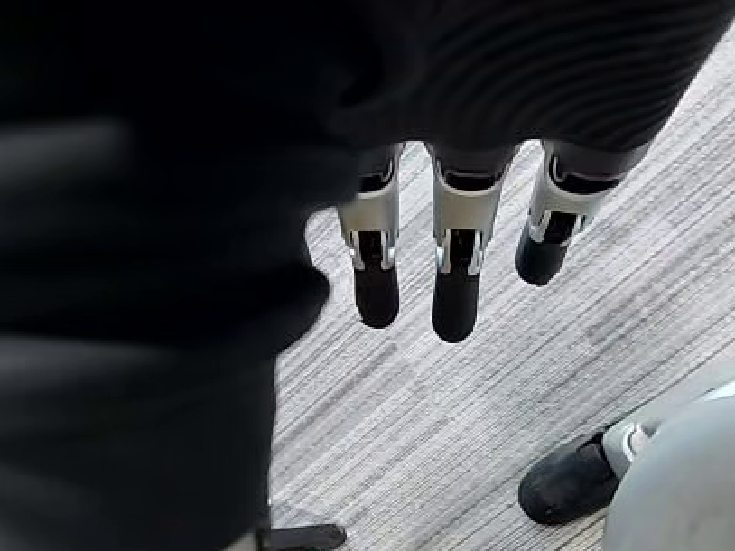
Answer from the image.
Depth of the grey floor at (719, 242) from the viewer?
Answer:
20.2 inches.
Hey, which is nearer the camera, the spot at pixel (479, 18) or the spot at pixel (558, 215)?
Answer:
The spot at pixel (479, 18).
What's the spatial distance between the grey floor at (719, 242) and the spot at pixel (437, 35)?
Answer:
22.1 inches.
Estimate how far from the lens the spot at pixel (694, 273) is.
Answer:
20.2 inches.
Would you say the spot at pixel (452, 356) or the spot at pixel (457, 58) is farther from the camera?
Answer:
The spot at pixel (452, 356).
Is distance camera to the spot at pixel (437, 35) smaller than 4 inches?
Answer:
Yep.
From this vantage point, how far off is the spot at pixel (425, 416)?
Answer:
23.3 inches.
